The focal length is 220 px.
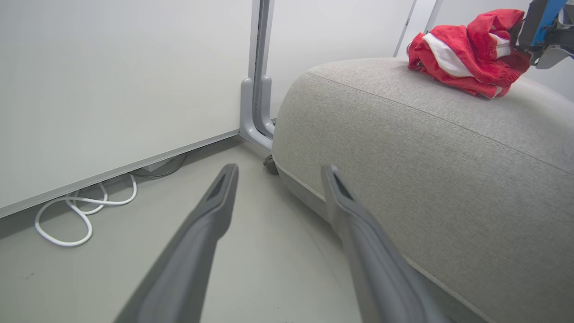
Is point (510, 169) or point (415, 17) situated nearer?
point (510, 169)

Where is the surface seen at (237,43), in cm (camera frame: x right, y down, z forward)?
(-12.6, -28.5, 55.3)

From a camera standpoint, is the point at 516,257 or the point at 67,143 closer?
the point at 516,257

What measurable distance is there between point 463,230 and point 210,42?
58.2 centimetres

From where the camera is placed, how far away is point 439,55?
30.9 cm

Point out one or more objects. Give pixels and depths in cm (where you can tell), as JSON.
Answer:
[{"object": "grey post", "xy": [258, 90], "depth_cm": 68.8}, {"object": "red clothing", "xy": [467, 54], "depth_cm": 28.8}, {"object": "grey seat", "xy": [404, 148], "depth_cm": 29.7}, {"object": "white cable", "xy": [81, 211]}]

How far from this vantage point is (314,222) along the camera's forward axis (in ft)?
1.744

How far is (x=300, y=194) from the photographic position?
0.499 metres

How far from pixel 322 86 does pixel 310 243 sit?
1.092ft

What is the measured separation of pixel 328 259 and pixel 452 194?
28.2 cm

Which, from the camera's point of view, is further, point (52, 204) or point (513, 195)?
point (52, 204)

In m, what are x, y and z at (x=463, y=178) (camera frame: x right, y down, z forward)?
(0.213, 0.028, 0.257)

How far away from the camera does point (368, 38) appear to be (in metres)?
0.980

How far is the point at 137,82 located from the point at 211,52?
178 millimetres

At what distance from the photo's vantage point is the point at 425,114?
28.8 centimetres

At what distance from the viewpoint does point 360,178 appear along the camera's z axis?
35.4 centimetres

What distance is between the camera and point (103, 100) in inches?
15.63

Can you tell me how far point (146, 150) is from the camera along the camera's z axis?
50.7 centimetres
